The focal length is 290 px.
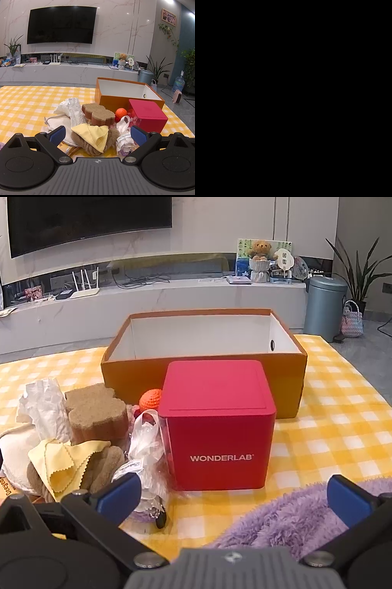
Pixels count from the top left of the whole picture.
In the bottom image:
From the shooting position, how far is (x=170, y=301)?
1830 millimetres

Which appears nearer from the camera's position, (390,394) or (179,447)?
(179,447)

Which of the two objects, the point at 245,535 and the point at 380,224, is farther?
the point at 380,224

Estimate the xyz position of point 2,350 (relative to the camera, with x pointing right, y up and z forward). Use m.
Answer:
(-1.553, 0.345, 1.912)

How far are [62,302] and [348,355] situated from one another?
1.897m

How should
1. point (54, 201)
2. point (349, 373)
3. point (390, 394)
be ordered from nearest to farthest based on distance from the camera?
point (349, 373) < point (390, 394) < point (54, 201)

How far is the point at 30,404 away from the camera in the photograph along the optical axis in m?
0.368

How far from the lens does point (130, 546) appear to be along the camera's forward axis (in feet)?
0.207

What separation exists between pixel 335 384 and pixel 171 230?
174.8 centimetres

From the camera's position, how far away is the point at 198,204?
1.692 metres

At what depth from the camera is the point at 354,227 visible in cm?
173.2

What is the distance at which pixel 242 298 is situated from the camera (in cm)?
183.0

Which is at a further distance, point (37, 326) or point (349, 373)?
point (37, 326)

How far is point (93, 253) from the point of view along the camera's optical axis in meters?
1.850

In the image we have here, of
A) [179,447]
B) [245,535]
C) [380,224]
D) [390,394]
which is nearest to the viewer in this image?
[245,535]

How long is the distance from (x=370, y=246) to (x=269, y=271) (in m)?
0.921

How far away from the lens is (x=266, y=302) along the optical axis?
184.6 cm

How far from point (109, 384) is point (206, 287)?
1536 millimetres

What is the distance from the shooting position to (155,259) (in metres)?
1.924

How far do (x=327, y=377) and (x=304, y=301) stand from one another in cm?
148.6

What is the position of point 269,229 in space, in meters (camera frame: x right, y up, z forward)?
(0.482, 1.182, 1.792)

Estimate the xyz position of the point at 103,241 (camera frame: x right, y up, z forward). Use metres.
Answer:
(-0.692, 1.079, 1.803)

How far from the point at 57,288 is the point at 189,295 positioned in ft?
3.466
